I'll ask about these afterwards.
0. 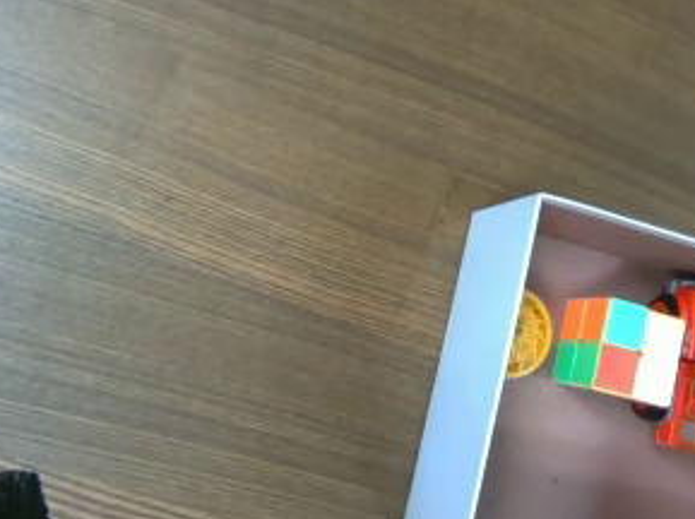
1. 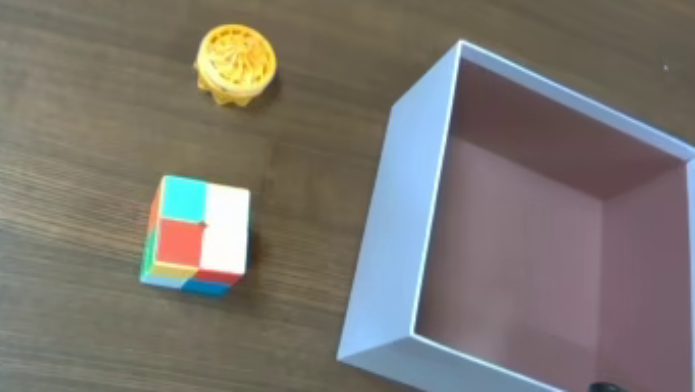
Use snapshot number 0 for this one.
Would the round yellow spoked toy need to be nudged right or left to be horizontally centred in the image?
left

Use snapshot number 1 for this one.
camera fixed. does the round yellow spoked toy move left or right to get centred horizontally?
right

